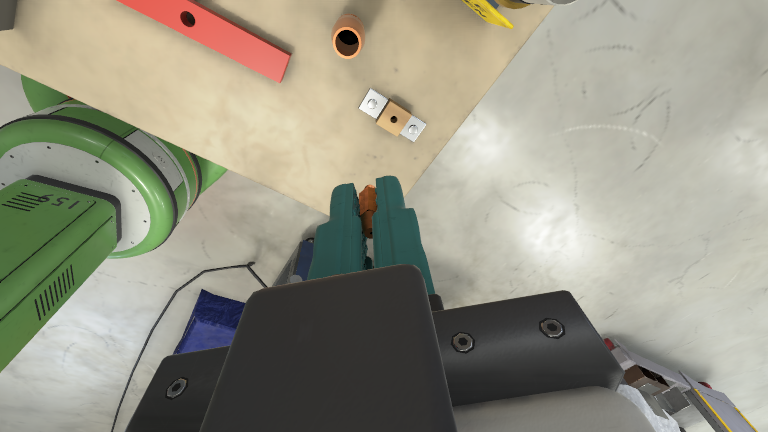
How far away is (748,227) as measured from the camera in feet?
5.441

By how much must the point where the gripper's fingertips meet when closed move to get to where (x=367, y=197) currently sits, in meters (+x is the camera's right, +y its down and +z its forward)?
(-0.001, -0.003, -0.006)

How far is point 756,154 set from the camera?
55.51 inches

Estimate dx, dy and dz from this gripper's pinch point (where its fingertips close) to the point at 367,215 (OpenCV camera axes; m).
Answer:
(-0.001, 0.005, -0.016)

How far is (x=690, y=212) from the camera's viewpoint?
5.172ft

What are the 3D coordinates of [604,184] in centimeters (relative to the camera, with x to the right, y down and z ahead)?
(98.1, -14.0, 145.0)

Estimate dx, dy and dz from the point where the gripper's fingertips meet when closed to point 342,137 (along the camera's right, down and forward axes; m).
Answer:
(-0.039, -0.080, 0.196)

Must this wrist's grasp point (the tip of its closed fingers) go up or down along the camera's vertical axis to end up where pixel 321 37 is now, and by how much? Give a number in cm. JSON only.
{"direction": "up", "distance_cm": 15.8}

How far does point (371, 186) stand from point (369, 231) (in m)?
0.035

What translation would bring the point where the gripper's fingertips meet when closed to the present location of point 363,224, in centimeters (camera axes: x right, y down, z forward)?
(-0.2, 0.9, -1.7)

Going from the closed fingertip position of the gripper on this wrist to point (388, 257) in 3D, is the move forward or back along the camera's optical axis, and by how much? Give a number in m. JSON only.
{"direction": "back", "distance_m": 0.053}

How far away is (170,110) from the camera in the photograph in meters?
0.327

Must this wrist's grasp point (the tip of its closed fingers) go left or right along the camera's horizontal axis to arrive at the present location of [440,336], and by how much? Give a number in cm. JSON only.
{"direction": "right", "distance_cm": 1.8}

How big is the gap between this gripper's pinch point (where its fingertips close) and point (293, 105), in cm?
22.1

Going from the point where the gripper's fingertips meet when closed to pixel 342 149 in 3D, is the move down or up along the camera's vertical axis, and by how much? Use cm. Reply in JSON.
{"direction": "up", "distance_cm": 6.8}

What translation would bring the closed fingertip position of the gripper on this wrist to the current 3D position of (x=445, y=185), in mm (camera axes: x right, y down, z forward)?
(271, -126, 1243)

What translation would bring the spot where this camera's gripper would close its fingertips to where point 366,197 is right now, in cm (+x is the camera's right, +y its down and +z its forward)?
(-0.2, -0.3, -0.5)

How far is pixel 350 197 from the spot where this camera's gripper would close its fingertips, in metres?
0.020
